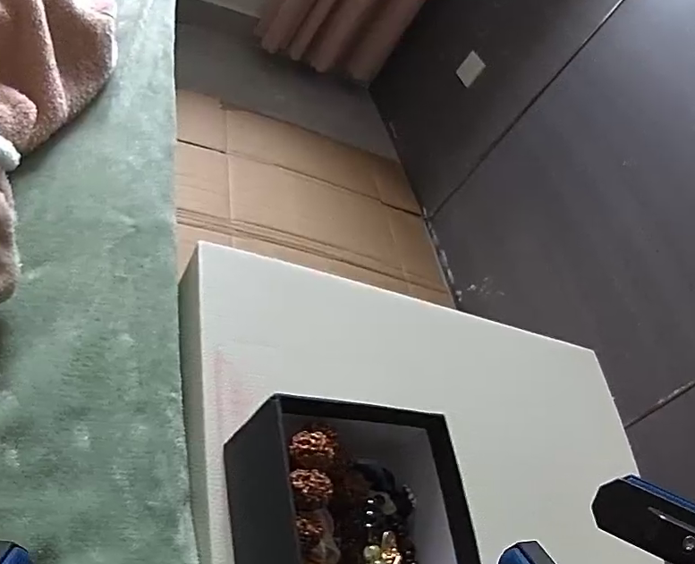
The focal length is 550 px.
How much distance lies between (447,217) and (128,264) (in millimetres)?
1156

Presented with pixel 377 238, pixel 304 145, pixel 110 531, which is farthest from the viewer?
pixel 304 145

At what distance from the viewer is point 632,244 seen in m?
0.91

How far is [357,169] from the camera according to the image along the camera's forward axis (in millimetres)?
1460

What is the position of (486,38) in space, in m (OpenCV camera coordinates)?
(0.393, -0.674, 1.380)

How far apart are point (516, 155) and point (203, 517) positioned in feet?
3.79

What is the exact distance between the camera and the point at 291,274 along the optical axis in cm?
37.3

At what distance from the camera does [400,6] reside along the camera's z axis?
155.3 cm

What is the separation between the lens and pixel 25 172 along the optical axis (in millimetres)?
304

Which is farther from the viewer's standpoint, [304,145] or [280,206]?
[304,145]

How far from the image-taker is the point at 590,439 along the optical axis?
45.7 cm

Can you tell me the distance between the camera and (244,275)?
0.35 meters

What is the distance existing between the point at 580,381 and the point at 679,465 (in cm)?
41.4

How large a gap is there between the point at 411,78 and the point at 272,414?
5.302 feet

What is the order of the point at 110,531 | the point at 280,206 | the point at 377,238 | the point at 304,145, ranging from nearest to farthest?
the point at 110,531 < the point at 280,206 < the point at 377,238 < the point at 304,145

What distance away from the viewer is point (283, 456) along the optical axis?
0.687 ft

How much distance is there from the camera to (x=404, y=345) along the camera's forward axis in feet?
1.28

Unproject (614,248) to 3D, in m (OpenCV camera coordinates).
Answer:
(0.498, -0.079, 0.943)

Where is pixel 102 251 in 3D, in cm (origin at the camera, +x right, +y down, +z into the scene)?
(-14.1, -2.1, 29.9)

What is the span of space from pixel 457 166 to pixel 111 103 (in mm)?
1105

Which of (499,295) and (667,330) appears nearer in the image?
(667,330)

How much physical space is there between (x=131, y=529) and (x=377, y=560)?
4.40 inches

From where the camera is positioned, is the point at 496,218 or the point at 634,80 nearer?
the point at 634,80
